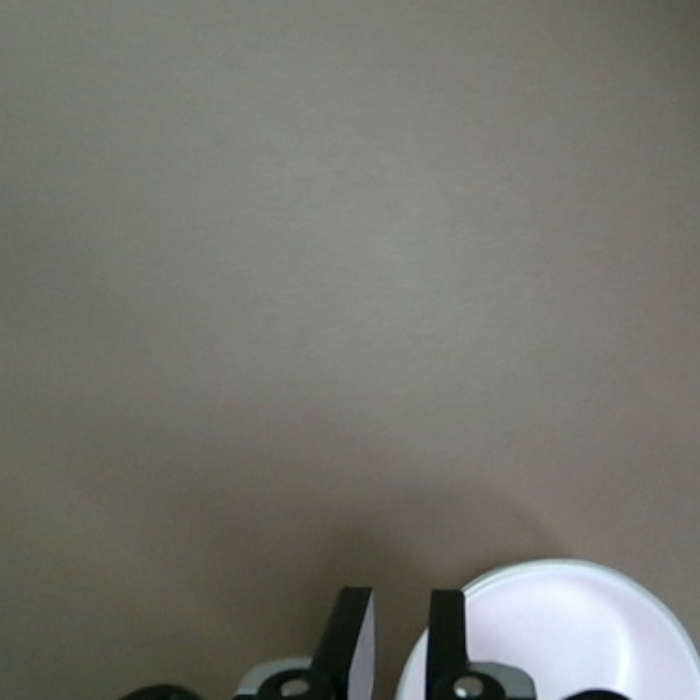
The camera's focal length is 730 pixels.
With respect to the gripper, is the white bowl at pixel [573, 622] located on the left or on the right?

Right!

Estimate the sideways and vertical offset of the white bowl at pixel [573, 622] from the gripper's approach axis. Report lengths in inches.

Right 2.4 in, down 2.1 in.

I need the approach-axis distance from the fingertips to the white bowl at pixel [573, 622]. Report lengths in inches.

About 4.7 in.

